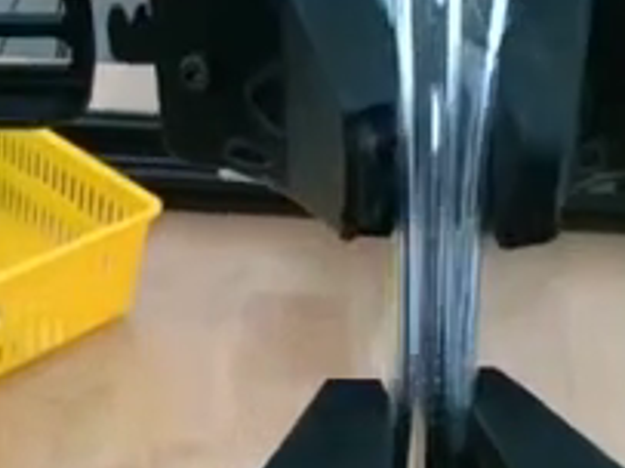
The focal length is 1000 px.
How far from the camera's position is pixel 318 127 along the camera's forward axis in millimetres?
112

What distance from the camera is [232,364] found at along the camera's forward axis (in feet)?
1.360

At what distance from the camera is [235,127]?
156 millimetres

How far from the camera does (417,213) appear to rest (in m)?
0.096

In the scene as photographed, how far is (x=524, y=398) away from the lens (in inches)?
3.81

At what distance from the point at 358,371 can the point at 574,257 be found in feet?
0.479

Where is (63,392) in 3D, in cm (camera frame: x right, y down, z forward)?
(-9.8, 6.3, 39.7)

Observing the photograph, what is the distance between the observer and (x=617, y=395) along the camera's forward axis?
1.352 ft

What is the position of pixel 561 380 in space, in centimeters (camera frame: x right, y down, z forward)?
(10.5, 6.2, 41.8)

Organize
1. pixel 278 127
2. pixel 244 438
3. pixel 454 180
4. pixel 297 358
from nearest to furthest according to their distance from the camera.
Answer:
pixel 454 180, pixel 278 127, pixel 244 438, pixel 297 358

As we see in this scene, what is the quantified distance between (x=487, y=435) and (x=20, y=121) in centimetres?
12.1

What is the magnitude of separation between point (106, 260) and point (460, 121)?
328 mm

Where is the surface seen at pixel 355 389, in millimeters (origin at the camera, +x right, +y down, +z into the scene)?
(4, 15, 98)

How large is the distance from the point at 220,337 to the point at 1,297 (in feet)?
0.317

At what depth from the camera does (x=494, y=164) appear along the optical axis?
95mm

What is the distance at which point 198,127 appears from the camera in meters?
0.157

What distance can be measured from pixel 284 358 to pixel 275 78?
0.278m

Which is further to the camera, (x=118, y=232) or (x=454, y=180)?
(x=118, y=232)

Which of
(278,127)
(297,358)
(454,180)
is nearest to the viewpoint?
(454,180)

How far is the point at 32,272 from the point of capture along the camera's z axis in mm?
381

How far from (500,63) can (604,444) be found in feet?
1.049

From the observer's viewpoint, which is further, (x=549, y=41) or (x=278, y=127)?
(x=278, y=127)
